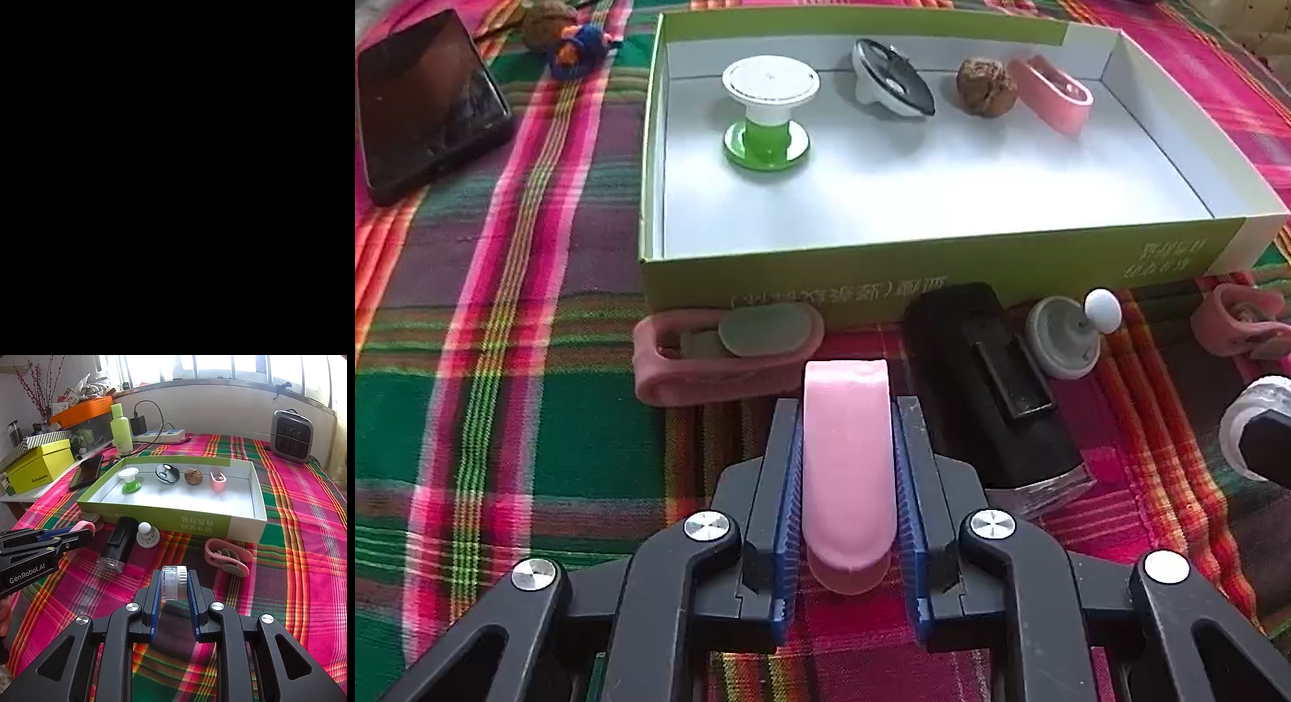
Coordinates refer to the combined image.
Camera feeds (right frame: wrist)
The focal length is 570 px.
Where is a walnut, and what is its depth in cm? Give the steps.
Pixel: (980, 87)
Edge pixels: (986, 58), (986, 118)
Size in the image = 118 − 58 = 60 px
Actual size ≈ 2.6 cm
Distance from the camera = focal length × actual size / size in the image = 570 × 2.6 / 60 = 24.7 cm
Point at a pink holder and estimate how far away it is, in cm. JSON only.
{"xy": [725, 360], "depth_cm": 13.4}
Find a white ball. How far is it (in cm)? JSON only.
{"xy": [1104, 310], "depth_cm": 14.3}
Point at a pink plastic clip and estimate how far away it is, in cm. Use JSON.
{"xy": [847, 475], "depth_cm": 10.5}
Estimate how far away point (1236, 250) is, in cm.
18.8
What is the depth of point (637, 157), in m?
0.207
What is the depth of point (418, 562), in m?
0.103
